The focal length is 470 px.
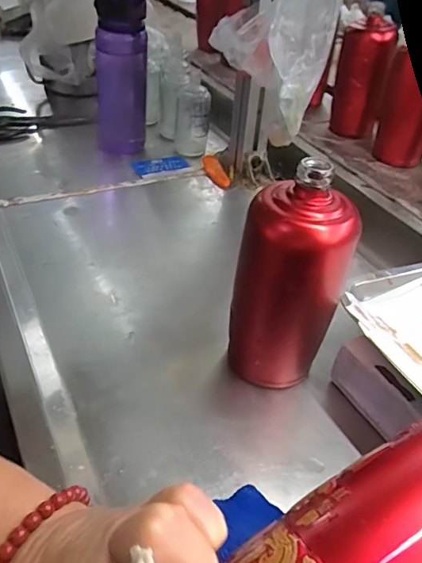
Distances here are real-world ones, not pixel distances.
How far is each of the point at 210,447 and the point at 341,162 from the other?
50.4 centimetres

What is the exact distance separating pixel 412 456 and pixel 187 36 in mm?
1251

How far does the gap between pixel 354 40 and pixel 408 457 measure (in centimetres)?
68.2

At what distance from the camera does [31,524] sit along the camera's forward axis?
221 mm

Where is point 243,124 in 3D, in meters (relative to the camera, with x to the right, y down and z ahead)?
(0.046, -0.218, 0.657)

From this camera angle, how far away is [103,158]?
727 mm

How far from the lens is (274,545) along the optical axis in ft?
0.649

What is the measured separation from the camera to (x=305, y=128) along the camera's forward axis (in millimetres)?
845

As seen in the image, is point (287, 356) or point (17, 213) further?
point (17, 213)

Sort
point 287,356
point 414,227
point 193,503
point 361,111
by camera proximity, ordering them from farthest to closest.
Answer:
point 361,111
point 414,227
point 287,356
point 193,503

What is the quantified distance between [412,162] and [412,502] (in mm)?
624

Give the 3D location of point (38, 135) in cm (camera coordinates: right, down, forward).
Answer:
(-28.3, -23.9, 77.7)

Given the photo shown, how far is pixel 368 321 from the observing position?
1.222 feet

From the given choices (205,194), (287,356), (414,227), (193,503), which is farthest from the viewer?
(205,194)

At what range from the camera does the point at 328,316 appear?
1.215ft

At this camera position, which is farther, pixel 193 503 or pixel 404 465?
pixel 404 465

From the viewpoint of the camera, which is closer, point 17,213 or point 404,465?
point 404,465

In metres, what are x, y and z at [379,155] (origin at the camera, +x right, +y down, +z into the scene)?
(0.265, -0.197, 0.739)

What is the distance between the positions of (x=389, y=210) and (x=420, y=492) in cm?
43.2

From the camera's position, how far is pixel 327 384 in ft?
1.383

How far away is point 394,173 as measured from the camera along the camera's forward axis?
2.326ft

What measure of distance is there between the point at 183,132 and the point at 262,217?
480 millimetres

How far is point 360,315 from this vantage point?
37.4 centimetres
